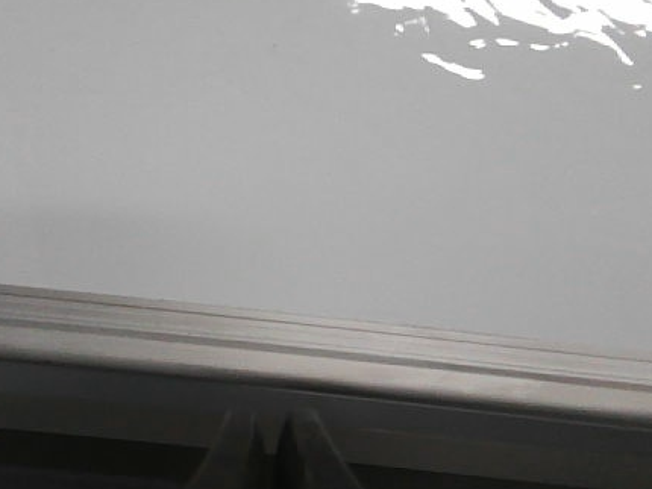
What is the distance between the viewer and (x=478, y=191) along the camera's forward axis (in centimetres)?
22.2

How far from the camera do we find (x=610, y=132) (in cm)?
22.7

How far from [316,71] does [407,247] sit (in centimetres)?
5.8

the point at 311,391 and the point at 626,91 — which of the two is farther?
the point at 626,91

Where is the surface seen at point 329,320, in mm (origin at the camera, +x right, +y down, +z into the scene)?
(1, 22, 214)

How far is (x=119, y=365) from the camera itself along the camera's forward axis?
0.653ft

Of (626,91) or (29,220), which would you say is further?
(626,91)

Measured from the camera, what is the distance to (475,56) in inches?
8.87

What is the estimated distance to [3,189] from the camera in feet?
0.68

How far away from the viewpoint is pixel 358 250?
8.54 inches

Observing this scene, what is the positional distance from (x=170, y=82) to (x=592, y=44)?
4.91 inches

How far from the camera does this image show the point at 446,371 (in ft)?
0.69

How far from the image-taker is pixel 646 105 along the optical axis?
0.23 metres

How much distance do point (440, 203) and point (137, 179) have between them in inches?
3.47

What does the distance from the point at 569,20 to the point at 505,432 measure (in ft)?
0.40

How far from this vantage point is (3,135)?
0.687ft

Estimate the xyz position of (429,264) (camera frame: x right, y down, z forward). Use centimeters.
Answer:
(3.0, 0.6, 21.8)

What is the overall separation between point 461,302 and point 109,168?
4.26 inches

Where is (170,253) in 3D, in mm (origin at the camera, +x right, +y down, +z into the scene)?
(-44, 3, 211)

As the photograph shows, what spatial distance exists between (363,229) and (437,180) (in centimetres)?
2.6
